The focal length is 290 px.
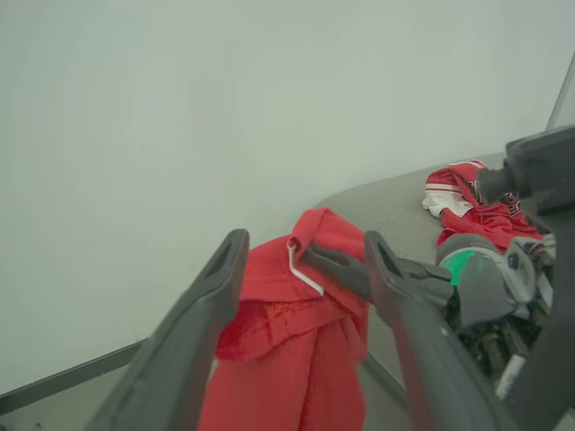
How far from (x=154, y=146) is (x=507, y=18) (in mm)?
1055

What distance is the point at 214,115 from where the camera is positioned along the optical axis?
0.550 metres

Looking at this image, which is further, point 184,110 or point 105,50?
point 184,110

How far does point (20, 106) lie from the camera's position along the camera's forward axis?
40.6cm

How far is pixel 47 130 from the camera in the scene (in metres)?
0.432

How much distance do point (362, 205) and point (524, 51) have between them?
2.888 feet

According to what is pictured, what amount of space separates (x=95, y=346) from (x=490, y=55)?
132.2cm

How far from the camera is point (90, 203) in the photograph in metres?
0.500

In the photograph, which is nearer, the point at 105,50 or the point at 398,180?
the point at 105,50

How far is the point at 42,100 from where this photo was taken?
0.417 m

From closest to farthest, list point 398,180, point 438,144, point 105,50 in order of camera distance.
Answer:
point 105,50 → point 398,180 → point 438,144

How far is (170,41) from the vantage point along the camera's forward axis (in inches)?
18.43

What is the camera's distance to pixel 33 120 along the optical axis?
42.0 cm

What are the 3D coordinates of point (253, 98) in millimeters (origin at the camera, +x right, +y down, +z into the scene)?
(-64, -227, 575)

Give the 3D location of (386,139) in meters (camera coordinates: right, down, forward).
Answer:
(0.282, -0.216, 0.815)

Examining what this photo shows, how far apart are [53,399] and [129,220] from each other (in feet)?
1.358

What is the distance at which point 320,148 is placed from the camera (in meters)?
0.706
